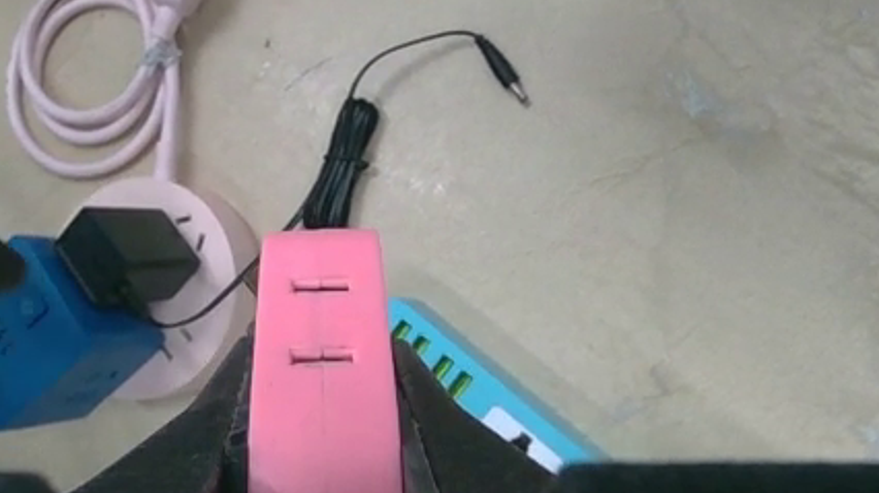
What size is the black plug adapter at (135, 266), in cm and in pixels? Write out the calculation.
Physical size ≈ 4.8 cm
Edge pixels: (92, 209), (160, 299)
Size in pixels = √((160 − 92)² + (299 − 209)²) = 113 px
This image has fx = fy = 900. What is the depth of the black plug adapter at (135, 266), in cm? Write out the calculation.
Distance = focal length × physical size / size in pixels = 900 × 4.8 / 113 = 38.2 cm
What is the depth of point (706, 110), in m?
0.364
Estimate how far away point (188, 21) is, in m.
0.451
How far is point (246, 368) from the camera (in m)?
0.113
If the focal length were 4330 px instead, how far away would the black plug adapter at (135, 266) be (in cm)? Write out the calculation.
Distance = focal length × physical size / size in pixels = 4330 × 4.8 / 113 = 183.9 cm
